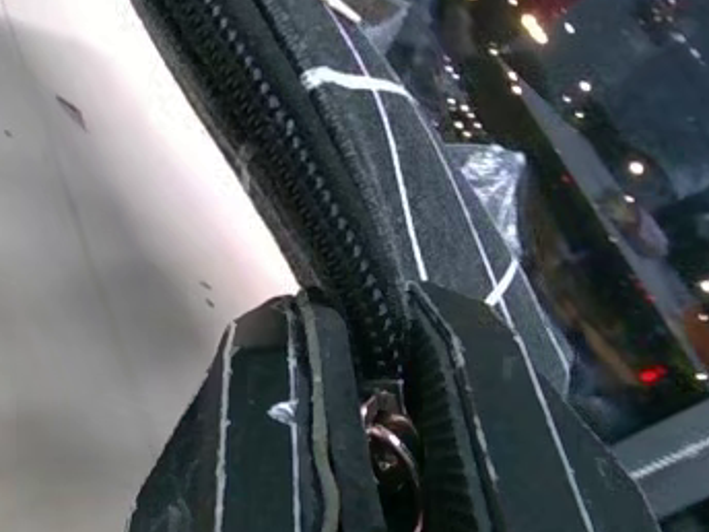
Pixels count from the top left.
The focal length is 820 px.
How far away from the viewer does the surface at (102,205) sit in mm?
~250 millimeters
Distance of the surface at (23,122) from camera < 430 millimeters? Yes or no?
yes
How far away does the surface at (398,184) sit from the point where this was shot in mm?
~108 millimeters
Where along the depth axis is the surface at (102,413), counting from the camera in mm?
~200 millimeters
Which is nearer to the camera, would you say: the surface at (411,500) or the surface at (36,359)?
the surface at (411,500)
Work out how far the surface at (553,423) is from the camera's viewpoint. (Unit: mm)
~73 millimeters
Give an estimate of the distance between the surface at (23,122) and the surface at (553,423). (Unit: mm)
~214 millimeters
